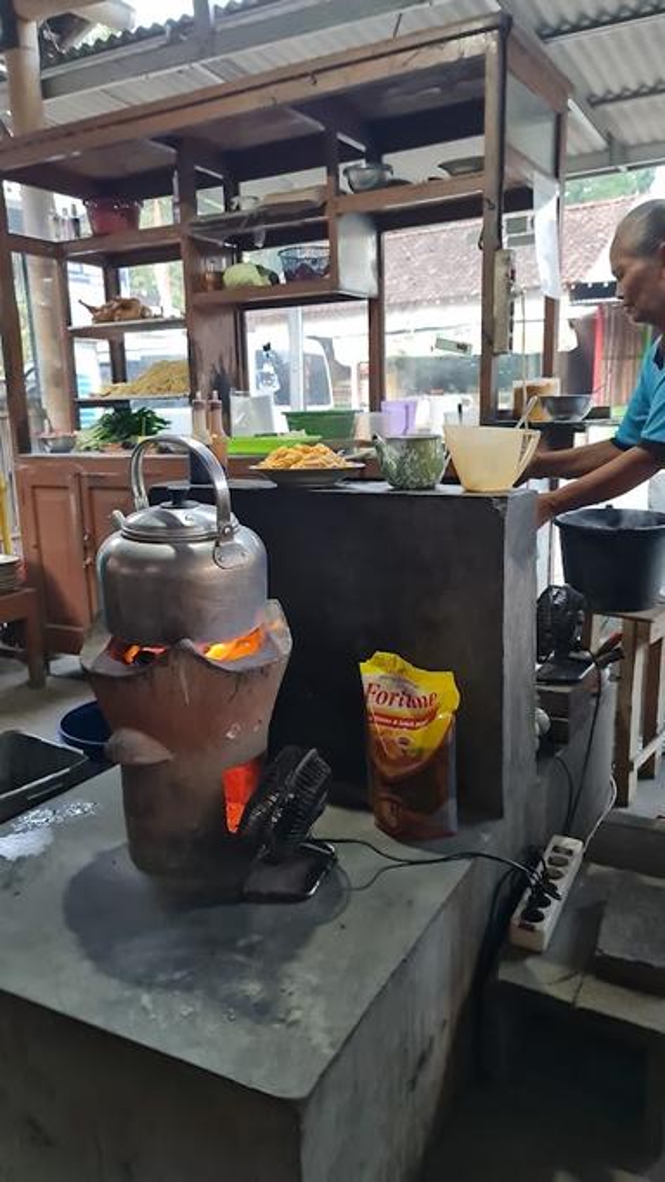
(1) How long is the kettle lid at x=174, y=520, measured along its longest visible side, in centimetres? No need to be exact.
Solution: roughly 18 centimeters
(2) Determine the length of the cooking oil pouch at x=411, y=748. Report lengths in centimetres. No need to be exact.
Solution: roughly 33 centimeters
(3) Camera distance of the kettle lid at x=174, y=520, in centimetres? No need to be exact.
Solution: roughly 175 centimeters
(4) Would a 10 centimeters slot accommodate the cooking oil pouch at x=411, y=748 widthwise?
Solution: nope
